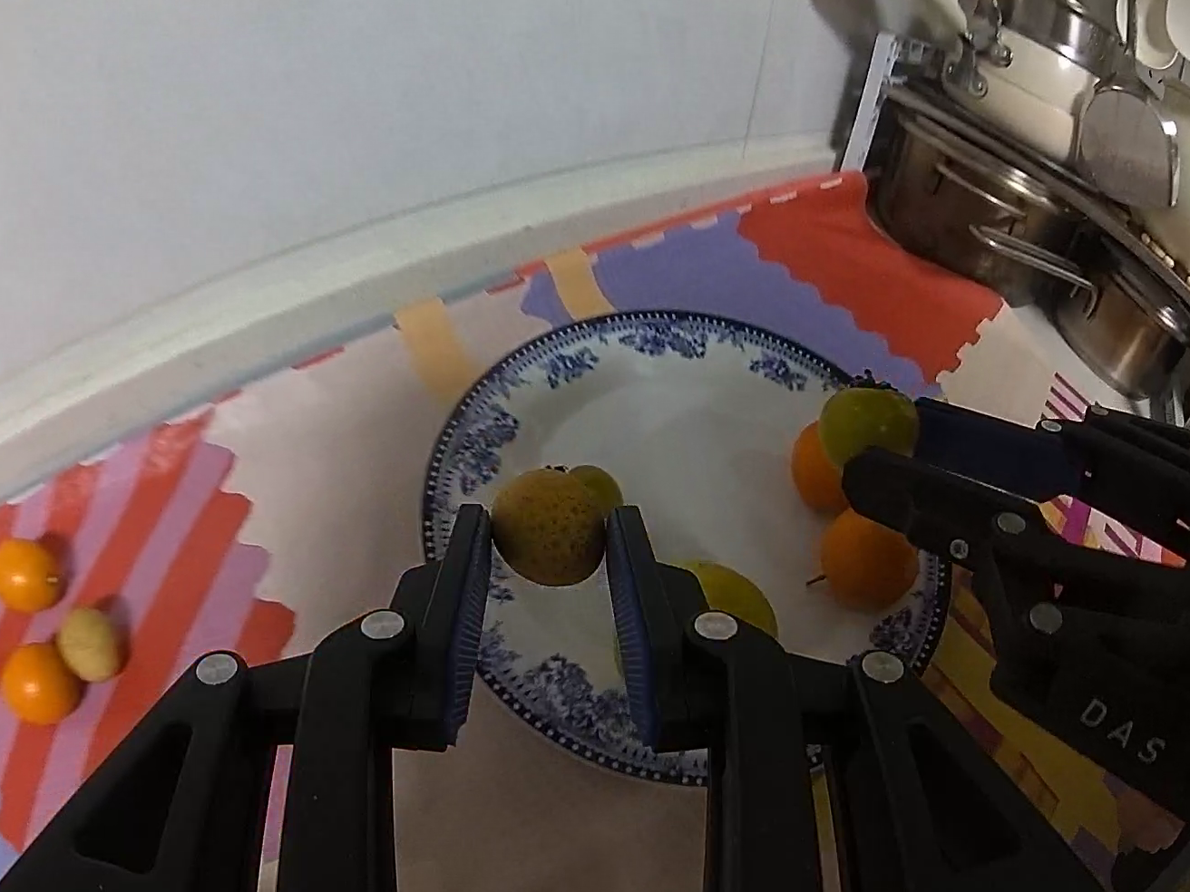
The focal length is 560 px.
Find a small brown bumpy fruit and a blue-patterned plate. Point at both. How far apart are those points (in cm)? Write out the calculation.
Small brown bumpy fruit: at (546, 515), depth ≈ 11.0 cm
Blue-patterned plate: at (687, 404), depth ≈ 24.5 cm
Difference across the image ≈ 6.5 cm
Depth difference = 24.5 - 11.0 = 13.5 cm
Distance = √(difference across the image² + depth difference²) = √(6.5² + 13.5²) = 15.0 cm
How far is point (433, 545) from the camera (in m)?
0.182
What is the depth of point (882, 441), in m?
0.124
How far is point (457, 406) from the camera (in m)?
0.226
